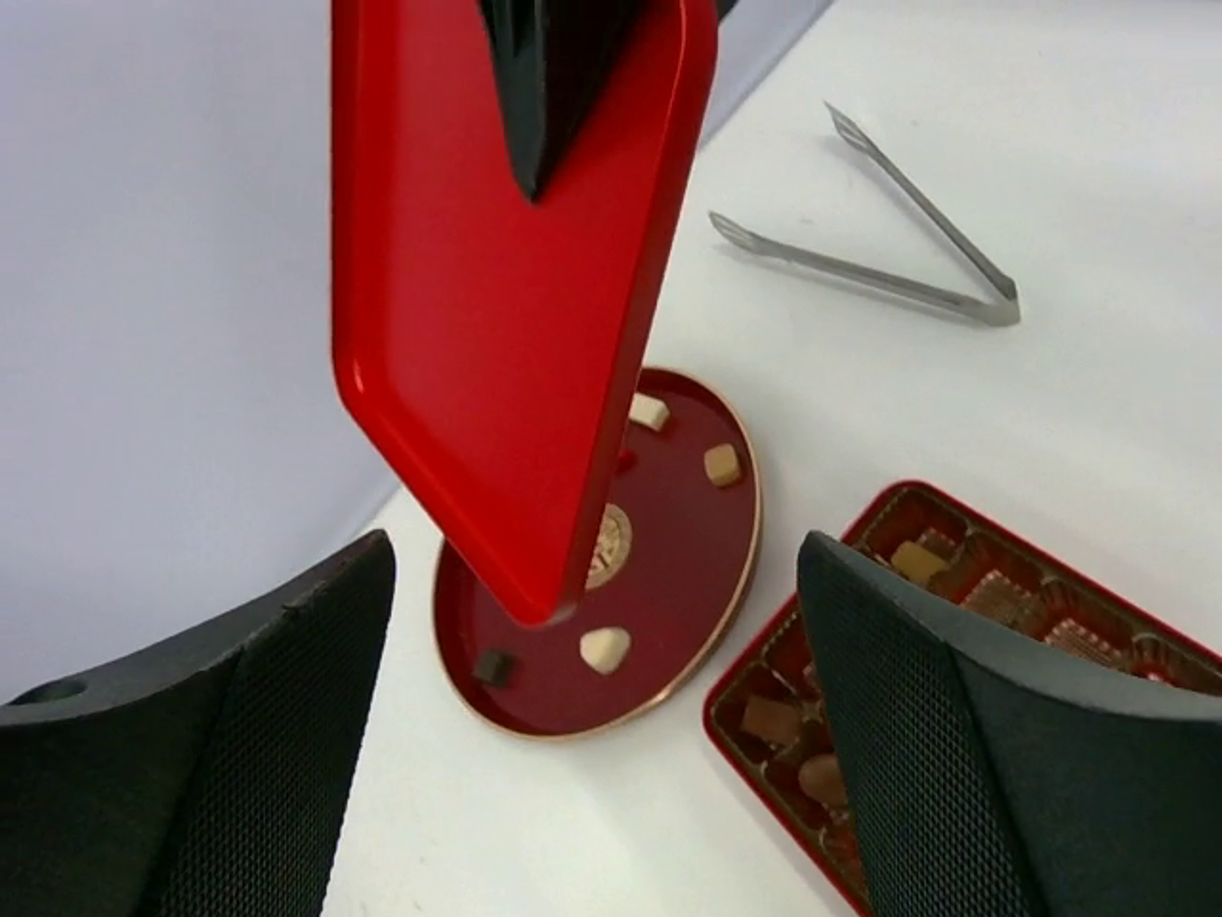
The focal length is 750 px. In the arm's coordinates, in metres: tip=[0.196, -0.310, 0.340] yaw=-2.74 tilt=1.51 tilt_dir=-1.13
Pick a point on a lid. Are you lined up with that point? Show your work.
Lid: at (493, 314)
Where the gripper would land, going straight down: (954, 813)
Offset right in the picture ≈ -0.050 m
Offset up in the picture ≈ 0.110 m
Picture right, in the arm's axes = (cos(yaw), sin(yaw)) = (cos(-2.74), sin(-2.74)) = (-0.920, -0.391)
Picture up, in the arm's axes = (-sin(yaw), cos(yaw)) = (0.391, -0.920)
Move = offset right × picture right + offset up × picture up = -0.050 × (-0.920, -0.391) + 0.110 × (0.391, -0.920) = (0.089, -0.082) m
Goal = tip + move = (0.196, -0.310) + (0.089, -0.082) = (0.285, -0.392) m
Length of the move = √(0.089² + (-0.082)²) = 0.121 m
Lined up (within 0.02 m)? 0.121 ≥ 0.02, so no
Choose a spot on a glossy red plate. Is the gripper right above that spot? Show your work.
Glossy red plate: at (676, 591)
Where the gripper would land, going straight down: (954, 813)
Offset right in the picture ≈ -0.144 m
Offset up in the picture ≈ 0.159 m
Picture right, in the arm's axes = (cos(yaw), sin(yaw)) = (cos(-2.74), sin(-2.74)) = (-0.920, -0.391)
Picture up, in the arm's axes = (-sin(yaw), cos(yaw)) = (0.391, -0.920)
Move = offset right × picture right + offset up × picture up = -0.144 × (-0.920, -0.391) + 0.159 × (0.391, -0.920) = (0.195, -0.090) m
Goal = tip + move = (0.196, -0.310) + (0.195, -0.090) = (0.391, -0.400) m
Length of the move = √(0.195² + (-0.090)²) = 0.215 m
Lined up (within 0.02 m)? 0.215 ≥ 0.02, so no
